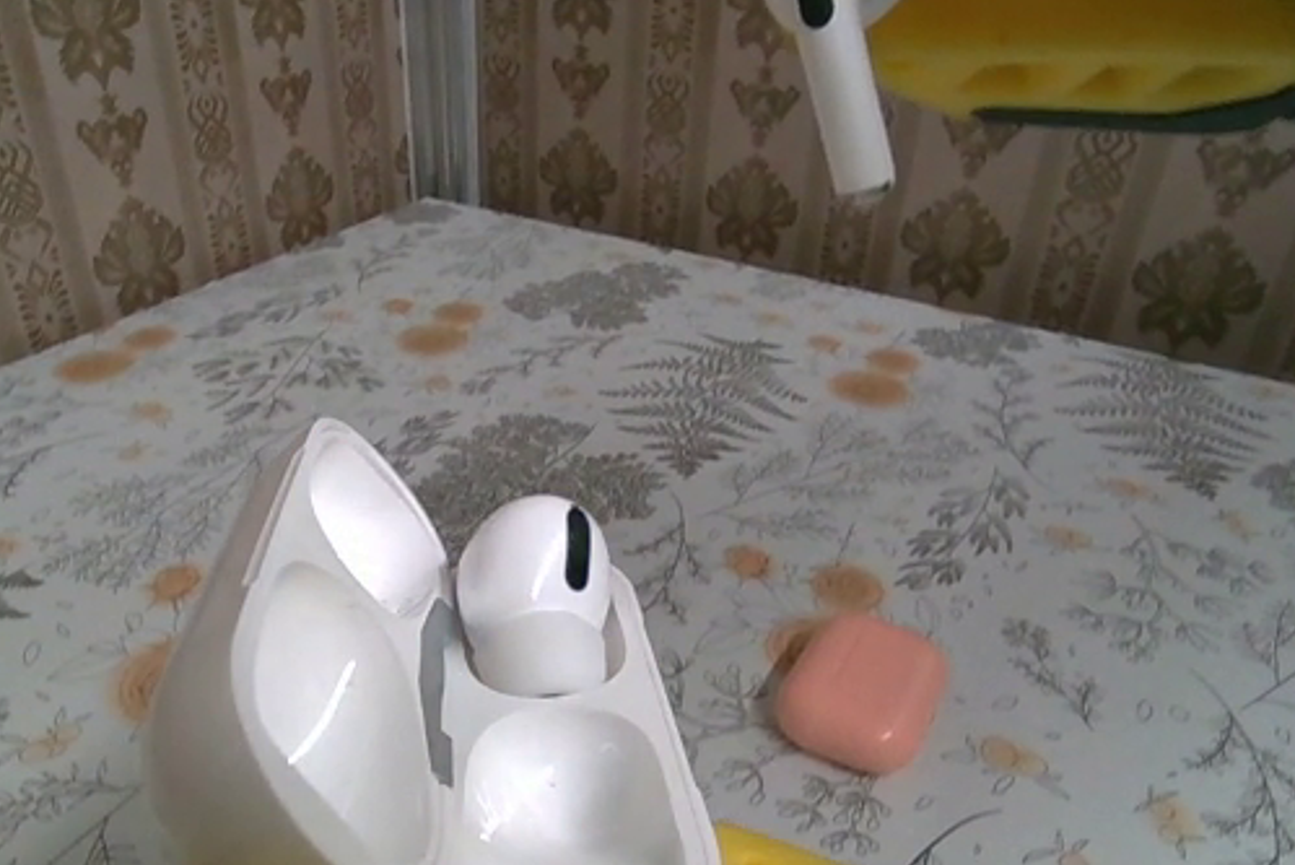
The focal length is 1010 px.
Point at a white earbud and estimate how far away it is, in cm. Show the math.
Location: (535, 559)
Opposite edges: (458, 596), (608, 596)
Size in the image = 608 - 458 = 150 px
Actual size ≈ 1.4 cm
Distance from the camera = focal length * actual size / size in the image = 1010 * 1.4 / 150 = 9.4 cm
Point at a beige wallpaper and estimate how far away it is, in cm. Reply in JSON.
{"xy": [24, 110], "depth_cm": 52.6}
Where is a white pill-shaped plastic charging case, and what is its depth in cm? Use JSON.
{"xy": [341, 780], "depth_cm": 6.4}
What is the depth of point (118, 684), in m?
0.338
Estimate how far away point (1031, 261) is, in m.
0.634
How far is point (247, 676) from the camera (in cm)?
6.0
